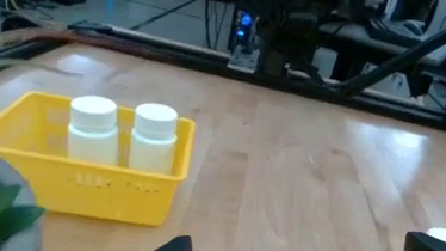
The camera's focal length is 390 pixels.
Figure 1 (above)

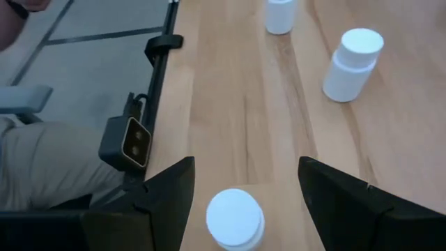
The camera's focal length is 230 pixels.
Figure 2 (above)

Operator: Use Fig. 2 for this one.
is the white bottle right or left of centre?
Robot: right
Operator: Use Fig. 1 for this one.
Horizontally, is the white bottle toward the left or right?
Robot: left
